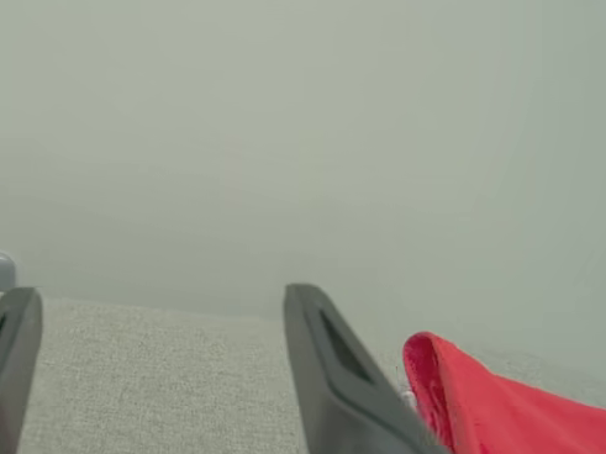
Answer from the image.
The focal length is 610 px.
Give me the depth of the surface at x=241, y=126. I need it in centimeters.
Approximately 65.3 centimeters.
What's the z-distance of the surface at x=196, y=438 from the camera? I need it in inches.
Approximately 12.1 inches.
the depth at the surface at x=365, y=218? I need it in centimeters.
Approximately 71.8 centimeters.
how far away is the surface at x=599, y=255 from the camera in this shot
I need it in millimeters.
Approximately 775 millimeters.
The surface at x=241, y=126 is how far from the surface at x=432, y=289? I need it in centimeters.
Approximately 29.8 centimeters.
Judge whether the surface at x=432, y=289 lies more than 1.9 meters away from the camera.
No.
